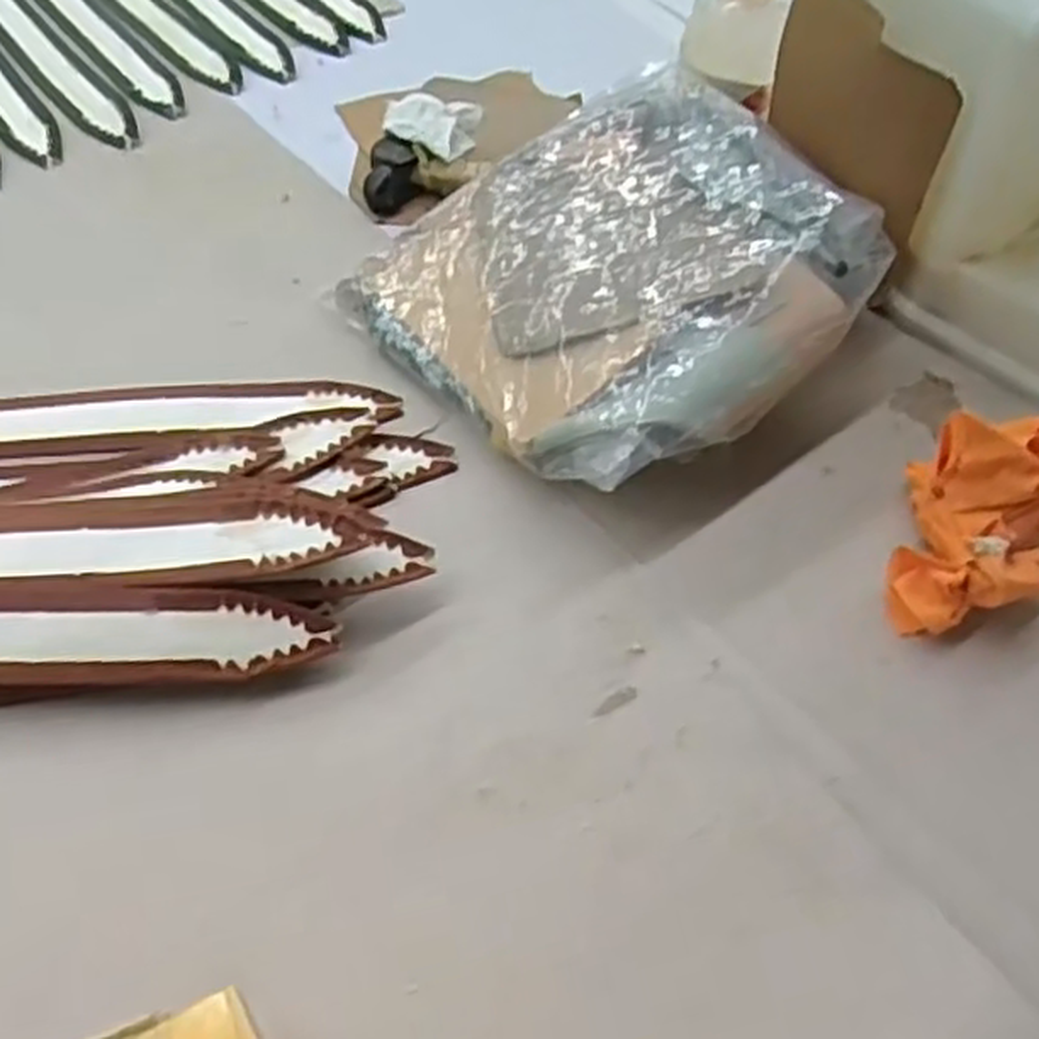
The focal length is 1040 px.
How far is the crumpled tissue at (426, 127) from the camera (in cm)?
60.7
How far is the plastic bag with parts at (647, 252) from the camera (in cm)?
51.5
